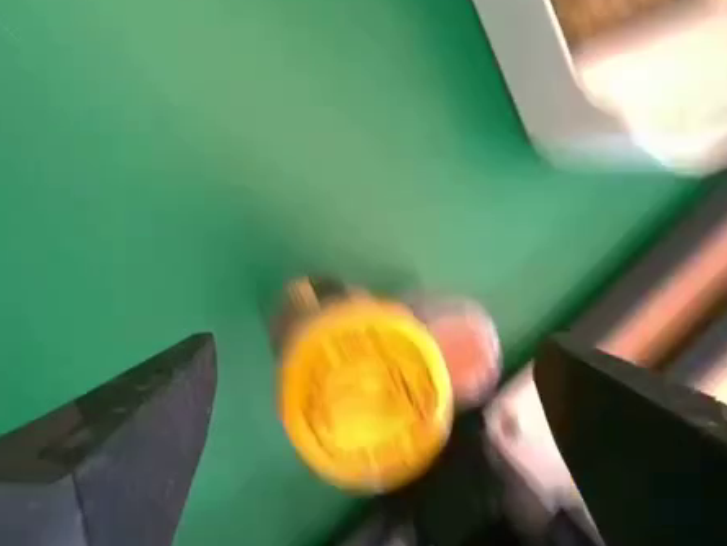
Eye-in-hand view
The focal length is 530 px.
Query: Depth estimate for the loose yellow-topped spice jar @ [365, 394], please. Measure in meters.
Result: 0.17 m
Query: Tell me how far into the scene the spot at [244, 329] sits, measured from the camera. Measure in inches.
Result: 10 in
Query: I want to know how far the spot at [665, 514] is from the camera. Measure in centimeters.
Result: 8 cm
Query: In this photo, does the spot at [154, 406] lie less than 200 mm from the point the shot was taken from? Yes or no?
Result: Yes
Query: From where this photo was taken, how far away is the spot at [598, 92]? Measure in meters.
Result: 0.26 m
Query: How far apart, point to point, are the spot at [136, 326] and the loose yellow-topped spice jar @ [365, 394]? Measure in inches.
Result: 5 in
